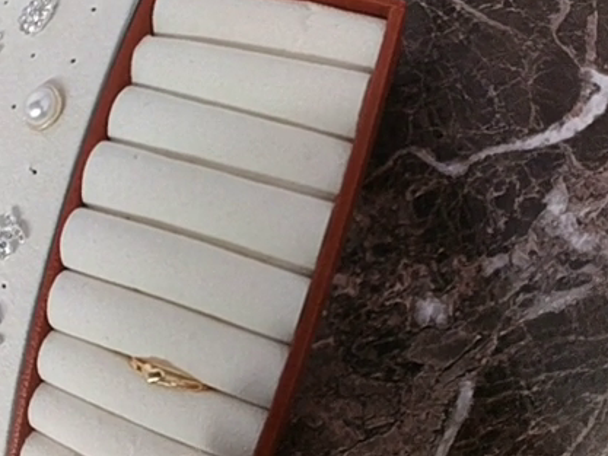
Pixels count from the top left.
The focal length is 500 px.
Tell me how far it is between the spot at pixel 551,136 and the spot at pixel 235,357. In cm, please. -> 9.6
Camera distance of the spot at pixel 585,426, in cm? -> 11.1
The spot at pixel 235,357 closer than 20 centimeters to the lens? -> Yes
